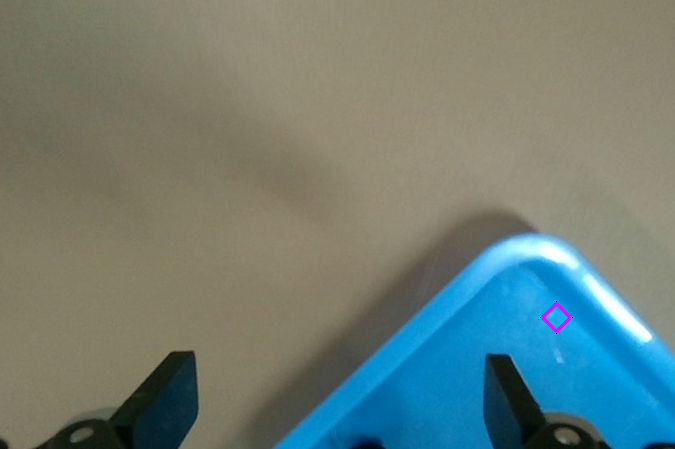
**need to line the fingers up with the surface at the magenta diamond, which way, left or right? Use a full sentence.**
The surface at the magenta diamond is positioned to the gripper's right.

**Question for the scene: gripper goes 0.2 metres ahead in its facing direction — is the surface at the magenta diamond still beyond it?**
no

